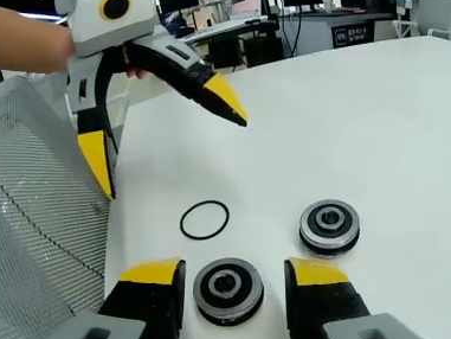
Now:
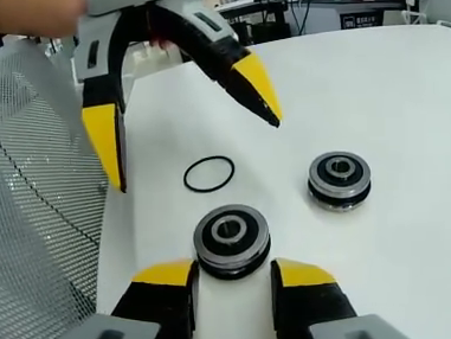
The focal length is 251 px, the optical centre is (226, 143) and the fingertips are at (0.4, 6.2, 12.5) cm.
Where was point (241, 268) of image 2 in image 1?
[238, 317]
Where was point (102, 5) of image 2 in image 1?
[88, 48]
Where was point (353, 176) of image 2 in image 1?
[342, 226]
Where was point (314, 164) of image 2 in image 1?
[304, 214]
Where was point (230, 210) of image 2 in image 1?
[224, 263]
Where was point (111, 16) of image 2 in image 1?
[96, 56]
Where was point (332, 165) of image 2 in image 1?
[322, 216]
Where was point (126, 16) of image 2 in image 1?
[107, 54]
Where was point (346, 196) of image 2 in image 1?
[336, 246]
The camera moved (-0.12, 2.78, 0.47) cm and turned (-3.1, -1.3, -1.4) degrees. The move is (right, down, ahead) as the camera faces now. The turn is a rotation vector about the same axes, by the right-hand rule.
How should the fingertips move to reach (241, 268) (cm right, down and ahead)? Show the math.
In image 1: (238, 317)
Lens distortion: too large to triangulate
Depth ≈ 11.6 cm
Right of the camera ≈ 0.7 cm
Down from the camera ≈ 6.4 cm
From the fingertips = (right, down, depth) - fingertips = (0.7, 6.4, 11.6) - (0.4, 6.2, 12.5) = (0.3, 0.2, -0.9) cm
Between the fingers? yes
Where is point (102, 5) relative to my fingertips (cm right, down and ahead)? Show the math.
In image 1: (88, 48)
Lens distortion: too large to triangulate
Depth ≈ 14.0 cm
Right of the camera ≈ -8.7 cm
Down from the camera ≈ -9.6 cm
From the fingertips = (right, down, depth) - fingertips = (-8.7, -9.6, 14.0) - (0.4, 6.2, 12.5) = (-9.1, -15.8, 1.5) cm
Between the fingers? no
